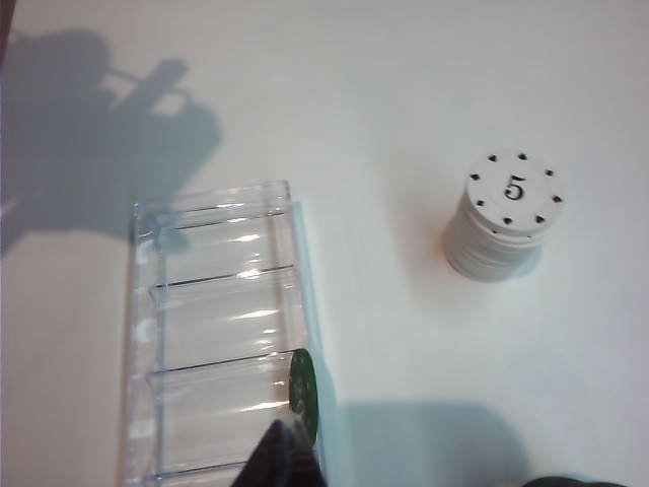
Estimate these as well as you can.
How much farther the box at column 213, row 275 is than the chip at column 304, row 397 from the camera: 5.7 cm.
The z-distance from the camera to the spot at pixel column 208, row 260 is 23.7 cm.
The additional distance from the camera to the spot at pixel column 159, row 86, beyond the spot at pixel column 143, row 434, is 8.8 cm.
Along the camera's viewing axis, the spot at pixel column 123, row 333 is 22.1 cm out.
